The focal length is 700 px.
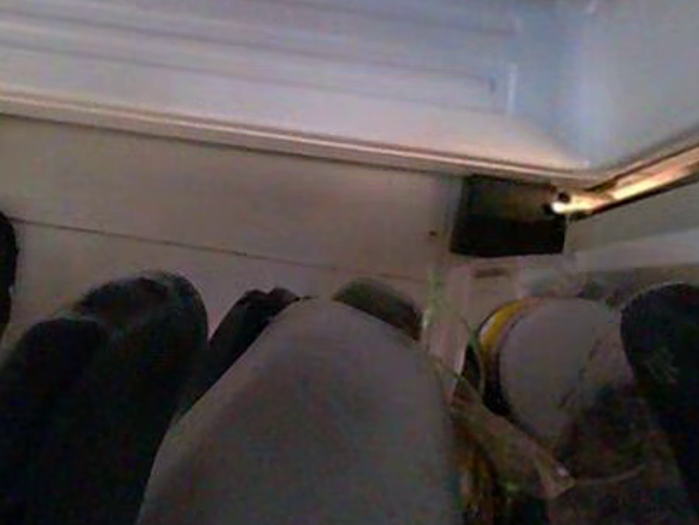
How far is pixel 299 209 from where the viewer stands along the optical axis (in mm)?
586

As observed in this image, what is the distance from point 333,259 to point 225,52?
0.190 m

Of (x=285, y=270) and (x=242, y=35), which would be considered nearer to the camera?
(x=242, y=35)

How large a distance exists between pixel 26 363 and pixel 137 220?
0.546 meters

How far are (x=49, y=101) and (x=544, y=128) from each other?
352mm

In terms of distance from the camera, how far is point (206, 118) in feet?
1.623

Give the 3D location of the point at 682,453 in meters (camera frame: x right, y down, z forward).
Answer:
(0.042, 0.024, 0.090)

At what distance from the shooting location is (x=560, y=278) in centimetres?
57.1

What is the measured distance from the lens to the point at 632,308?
10.1cm

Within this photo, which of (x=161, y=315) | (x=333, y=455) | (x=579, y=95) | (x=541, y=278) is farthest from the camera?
(x=541, y=278)

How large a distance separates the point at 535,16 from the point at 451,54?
6.6cm

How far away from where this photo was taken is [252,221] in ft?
1.931

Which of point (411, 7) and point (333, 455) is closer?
point (333, 455)

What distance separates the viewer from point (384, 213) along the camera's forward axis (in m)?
0.583

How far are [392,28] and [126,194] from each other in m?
0.262

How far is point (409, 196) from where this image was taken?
22.82 inches

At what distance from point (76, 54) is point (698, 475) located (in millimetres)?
497

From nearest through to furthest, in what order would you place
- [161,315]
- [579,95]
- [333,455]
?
[161,315] < [333,455] < [579,95]

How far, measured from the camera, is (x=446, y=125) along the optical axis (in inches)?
19.72

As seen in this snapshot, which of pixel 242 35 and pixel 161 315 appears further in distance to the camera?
pixel 242 35

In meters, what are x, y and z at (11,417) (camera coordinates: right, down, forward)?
(-0.030, 0.014, 0.064)

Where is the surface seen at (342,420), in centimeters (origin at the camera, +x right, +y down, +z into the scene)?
(-0.1, 2.9, 13.2)

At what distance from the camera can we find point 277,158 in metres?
0.583
